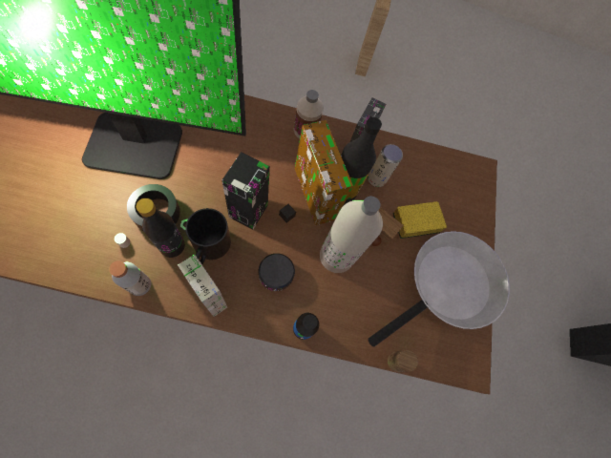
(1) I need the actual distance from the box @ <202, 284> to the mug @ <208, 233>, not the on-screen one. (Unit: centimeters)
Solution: 25.4 centimetres
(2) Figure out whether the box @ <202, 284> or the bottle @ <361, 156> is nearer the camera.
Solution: the box
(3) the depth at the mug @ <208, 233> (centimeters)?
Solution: 91.5 centimetres
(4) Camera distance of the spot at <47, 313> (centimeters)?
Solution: 165.5 centimetres
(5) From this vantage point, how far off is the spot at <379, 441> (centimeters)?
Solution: 162.7 centimetres
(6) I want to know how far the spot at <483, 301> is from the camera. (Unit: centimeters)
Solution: 93.4 centimetres
